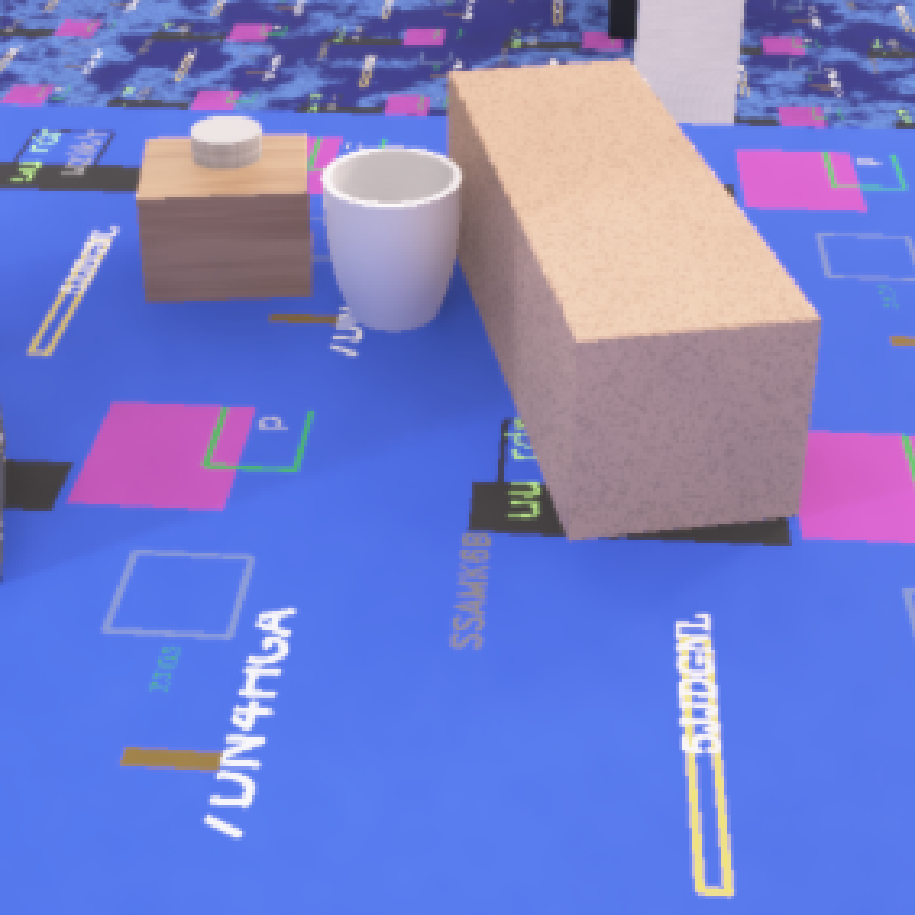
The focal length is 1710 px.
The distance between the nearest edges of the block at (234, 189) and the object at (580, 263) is 5.8 centimeters.
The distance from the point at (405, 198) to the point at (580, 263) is 14.2 centimeters.
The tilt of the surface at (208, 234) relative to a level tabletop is 90 degrees.
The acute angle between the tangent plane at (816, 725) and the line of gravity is 90 degrees.
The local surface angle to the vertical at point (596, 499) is 0 degrees.
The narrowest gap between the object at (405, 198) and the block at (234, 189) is 0.8 centimeters.
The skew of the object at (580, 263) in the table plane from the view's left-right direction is 80 degrees.
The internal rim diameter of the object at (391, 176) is 4.7 centimeters.
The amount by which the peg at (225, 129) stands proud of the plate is 1.1 centimeters.
